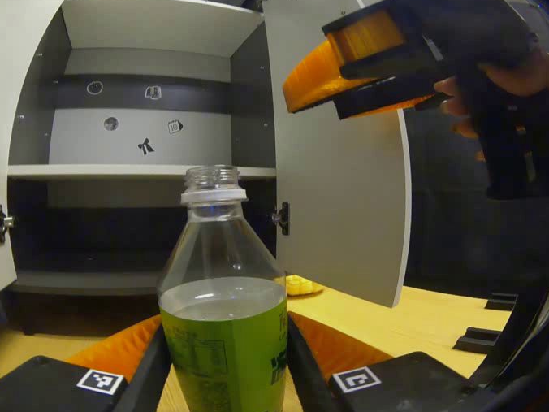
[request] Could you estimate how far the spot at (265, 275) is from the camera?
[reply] About 0.112 meters.
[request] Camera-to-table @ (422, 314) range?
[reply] It's 0.451 meters away.
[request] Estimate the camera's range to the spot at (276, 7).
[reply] It's 0.408 meters away.
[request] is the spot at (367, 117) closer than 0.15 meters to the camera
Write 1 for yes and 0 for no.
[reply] 0
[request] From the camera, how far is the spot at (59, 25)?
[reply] It's 0.295 meters away.
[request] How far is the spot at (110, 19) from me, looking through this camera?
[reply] I'd estimate 0.377 meters.
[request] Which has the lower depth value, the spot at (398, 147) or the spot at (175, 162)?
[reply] The spot at (398, 147) is nearer.
